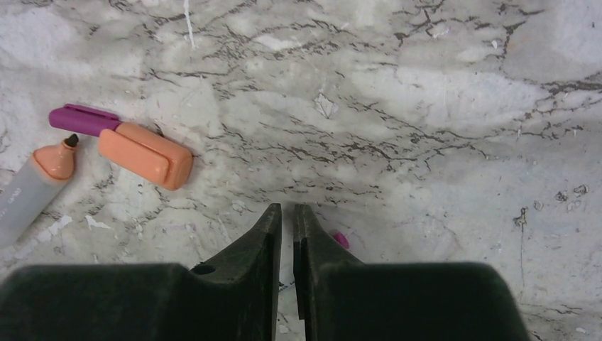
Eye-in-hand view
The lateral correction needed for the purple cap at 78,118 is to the left.
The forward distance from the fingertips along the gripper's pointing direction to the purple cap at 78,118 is 4.5 cm.
